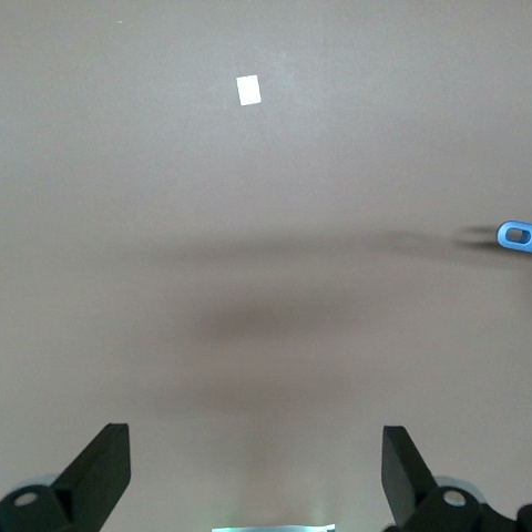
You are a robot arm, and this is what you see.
Q: sideways offset the small white tag at pixel x=248, y=83 vs gripper
A. 3.2 cm left B. 3.2 cm right
A: A
Q: The small white tag at pixel x=248, y=83: does the gripper go up or down in its camera picture to point straight at it?
A. up B. down
A: A
Q: Calculate the gripper-frame translation, excluding approach, that aligns the gripper with the handle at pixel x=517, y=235.
A. 26.6 cm right, 7.4 cm up B. 26.6 cm left, 7.4 cm up C. 26.6 cm right, 7.4 cm down D. 26.6 cm left, 7.4 cm down
A: A
Q: How far ahead along the tool axis is the handle from the TCP?
A. 48.5 cm B. 20.5 cm C. 31.5 cm D. 13.3 cm
A: C
Q: Approach-axis distance from fingertips to the small white tag at pixel x=248, y=83, please.
A. 35.7 cm B. 16.9 cm C. 8.0 cm D. 75.5 cm
A: A
